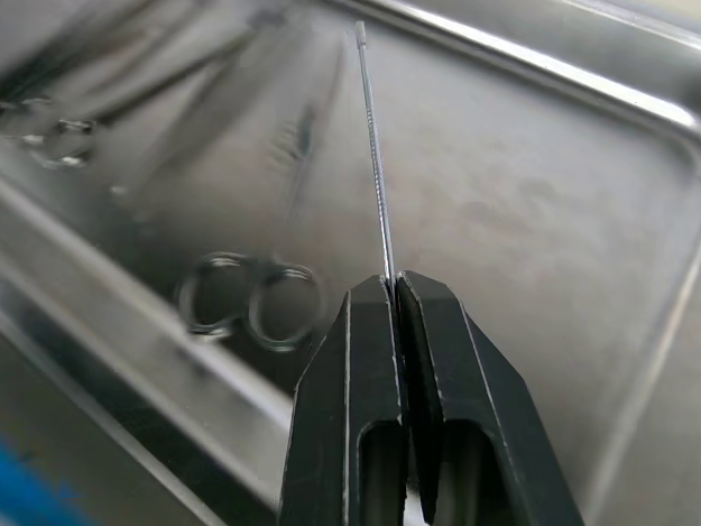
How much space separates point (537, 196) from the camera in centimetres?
15.9

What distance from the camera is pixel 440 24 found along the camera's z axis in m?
0.193

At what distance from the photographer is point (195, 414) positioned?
0.125 m

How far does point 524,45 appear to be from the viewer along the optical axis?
7.21 inches

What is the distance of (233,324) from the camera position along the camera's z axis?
0.444ft

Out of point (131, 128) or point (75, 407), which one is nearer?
point (75, 407)

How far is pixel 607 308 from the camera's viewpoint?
139 millimetres

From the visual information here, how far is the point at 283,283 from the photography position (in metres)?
0.143

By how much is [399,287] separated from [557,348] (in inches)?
2.86

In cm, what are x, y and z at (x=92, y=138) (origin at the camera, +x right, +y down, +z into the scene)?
(-10.4, -5.0, 17.5)

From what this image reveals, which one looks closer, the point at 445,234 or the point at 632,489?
the point at 632,489

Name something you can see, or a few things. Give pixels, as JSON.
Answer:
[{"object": "thin straight probe", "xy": [375, 164]}]

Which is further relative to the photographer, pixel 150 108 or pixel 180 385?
pixel 150 108

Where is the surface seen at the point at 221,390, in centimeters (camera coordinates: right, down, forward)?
(-3.7, 3.7, 12.7)

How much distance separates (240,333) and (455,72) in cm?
13.9

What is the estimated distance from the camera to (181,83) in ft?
0.626

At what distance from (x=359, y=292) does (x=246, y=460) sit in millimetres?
66

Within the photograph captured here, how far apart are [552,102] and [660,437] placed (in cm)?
12.7
